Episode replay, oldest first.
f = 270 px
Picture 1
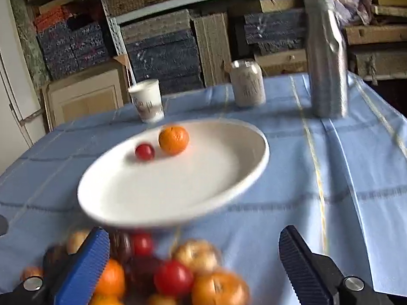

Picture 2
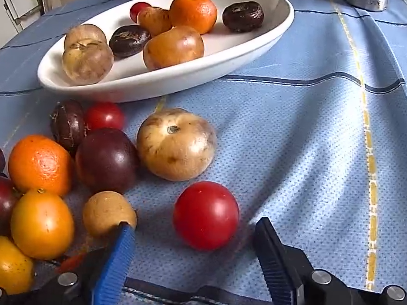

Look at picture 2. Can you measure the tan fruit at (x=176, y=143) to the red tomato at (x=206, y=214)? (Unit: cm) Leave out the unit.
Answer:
4.3
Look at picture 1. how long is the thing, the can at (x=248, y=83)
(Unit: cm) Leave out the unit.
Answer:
9.8
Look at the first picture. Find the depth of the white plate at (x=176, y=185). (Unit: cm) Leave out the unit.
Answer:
34.9
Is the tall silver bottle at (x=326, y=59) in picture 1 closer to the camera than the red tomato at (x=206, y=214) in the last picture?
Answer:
no
